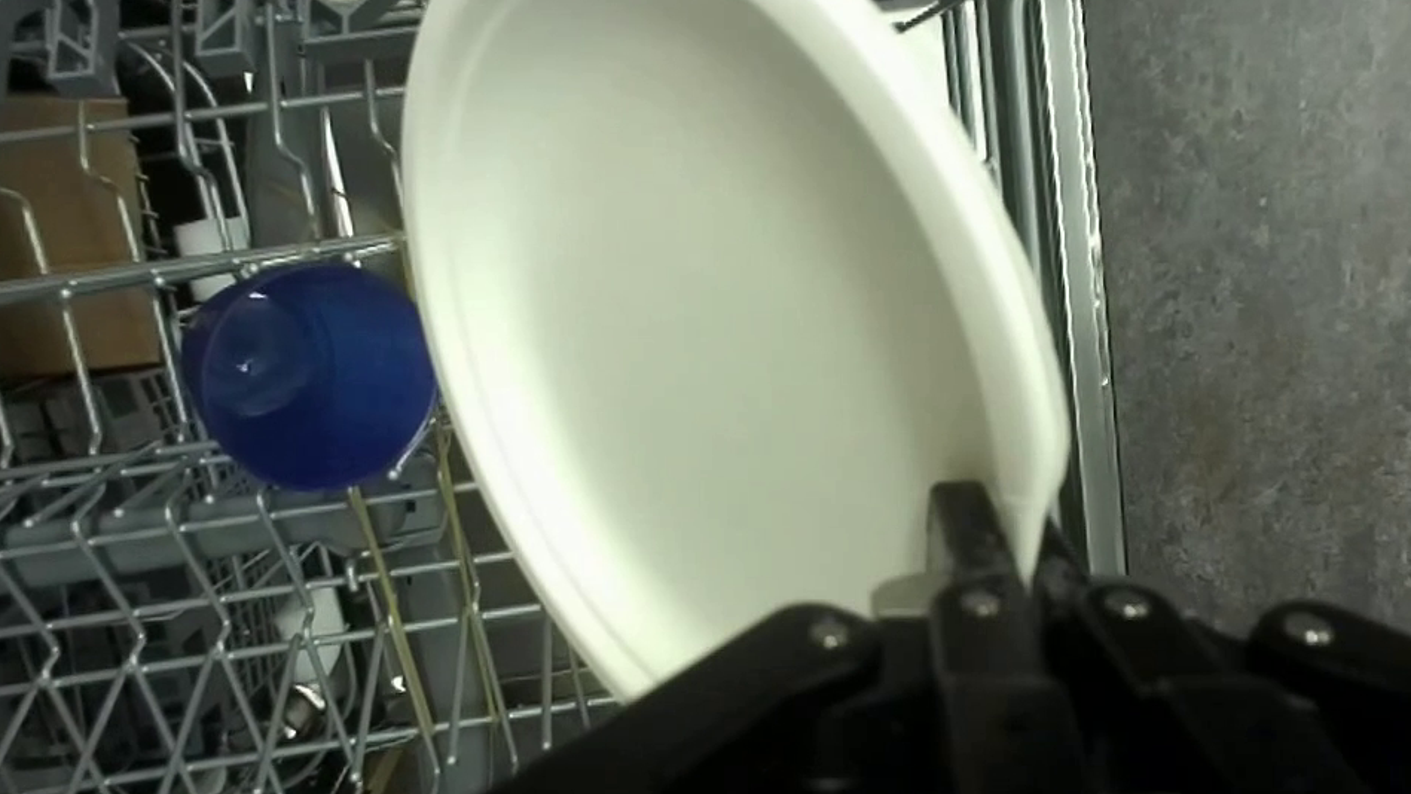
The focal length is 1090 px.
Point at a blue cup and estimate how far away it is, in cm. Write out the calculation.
Location: (305, 348)
Opposite edges: (281, 269), (338, 488)
Size in the image = sqrt((338 - 281)^2 + (488 - 269)^2) = 226 px
True size: about 7.4 cm
Depth = focal length * true size / size in the image = 1090 * 7.4 / 226 = 35.7 cm
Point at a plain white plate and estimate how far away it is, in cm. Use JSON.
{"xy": [729, 289], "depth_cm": 20.6}
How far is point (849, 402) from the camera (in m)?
0.195
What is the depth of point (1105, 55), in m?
1.057
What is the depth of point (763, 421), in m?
0.212
